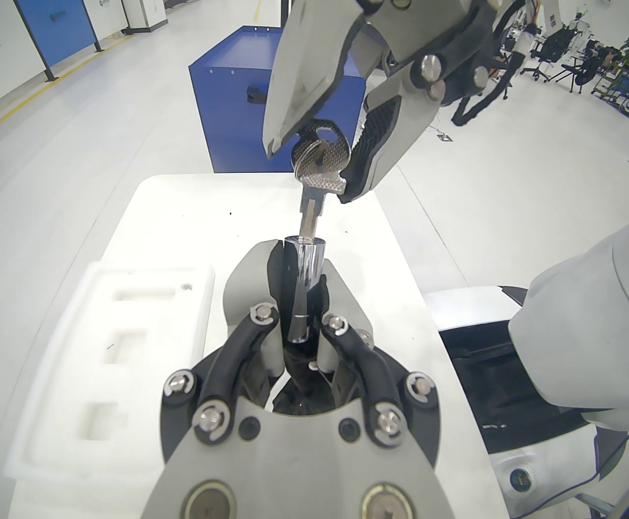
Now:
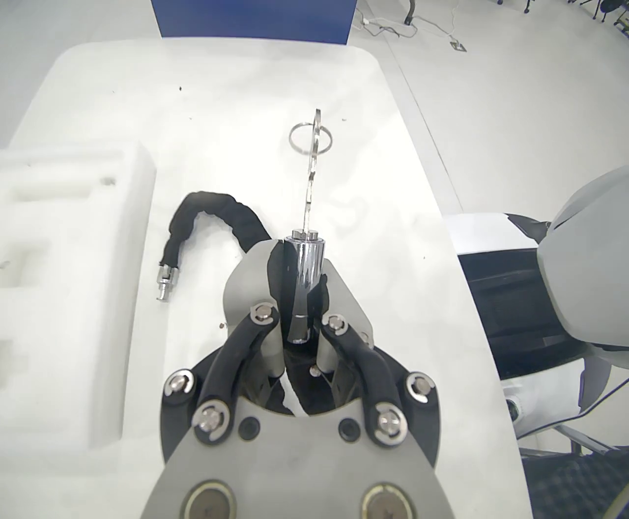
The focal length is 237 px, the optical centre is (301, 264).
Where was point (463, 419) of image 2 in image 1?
[452, 474]
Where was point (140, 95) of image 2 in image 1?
[203, 218]
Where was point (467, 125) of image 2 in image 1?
[461, 204]
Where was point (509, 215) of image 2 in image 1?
[503, 287]
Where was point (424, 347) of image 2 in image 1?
hidden
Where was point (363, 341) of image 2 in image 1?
on the gripper
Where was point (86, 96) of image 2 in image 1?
[164, 217]
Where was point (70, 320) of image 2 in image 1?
[160, 387]
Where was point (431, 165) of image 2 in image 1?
[431, 240]
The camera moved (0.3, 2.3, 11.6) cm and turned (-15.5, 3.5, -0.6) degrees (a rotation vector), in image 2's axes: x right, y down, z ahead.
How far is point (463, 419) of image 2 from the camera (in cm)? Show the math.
In image 1: (452, 474)
Lens distortion: too large to triangulate
Depth ≈ 22.5 cm
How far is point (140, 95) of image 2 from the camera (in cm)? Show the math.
In image 1: (203, 218)
Lens distortion: too large to triangulate
Depth ≈ 34.4 cm
